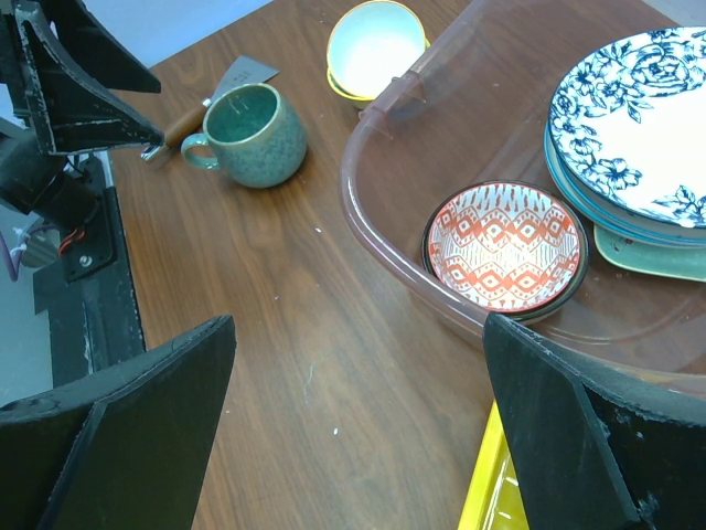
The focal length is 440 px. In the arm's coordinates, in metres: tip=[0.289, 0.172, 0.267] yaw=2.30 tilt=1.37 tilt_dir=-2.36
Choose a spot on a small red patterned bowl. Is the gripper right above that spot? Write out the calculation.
Small red patterned bowl: pixel (503, 245)
Where the gripper would land: (428, 429)
Offset right in the picture ≈ 0.081 m
Offset up in the picture ≈ 0.153 m
Picture right, in the arm's axes = (cos(yaw), sin(yaw)) = (cos(2.30), sin(2.30)) = (-0.666, 0.746)
Picture up, in the arm's axes = (-sin(yaw), cos(yaw)) = (-0.746, -0.666)
Move = offset right * picture right + offset up * picture up = 0.081 * (-0.666, 0.746) + 0.153 * (-0.746, -0.666) = (-0.168, -0.041) m
New position = tip + move = (0.289, 0.172) + (-0.168, -0.041) = (0.121, 0.131) m
Length of the move = sqrt((-0.168)^2 + (-0.041)^2) = 0.173 m
Lined up (within 0.02 m)? 0.173 >= 0.02, so no
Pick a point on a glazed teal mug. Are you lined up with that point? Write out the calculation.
Glazed teal mug: pixel (276, 137)
Where the gripper would land: (428, 429)
Offset right in the picture ≈ -0.135 m
Offset up in the picture ≈ 0.289 m
Picture right, in the arm's axes = (cos(yaw), sin(yaw)) = (cos(2.30), sin(2.30)) = (-0.666, 0.746)
Picture up, in the arm's axes = (-sin(yaw), cos(yaw)) = (-0.746, -0.666)
Move = offset right * picture right + offset up * picture up = -0.135 * (-0.666, 0.746) + 0.289 * (-0.746, -0.666) = (-0.126, -0.293) m
New position = tip + move = (0.289, 0.172) + (-0.126, -0.293) = (0.163, -0.121) m
Length of the move = sqrt((-0.126)^2 + (-0.293)^2) = 0.319 m
Lined up (within 0.02 m)? 0.319 >= 0.02, so no
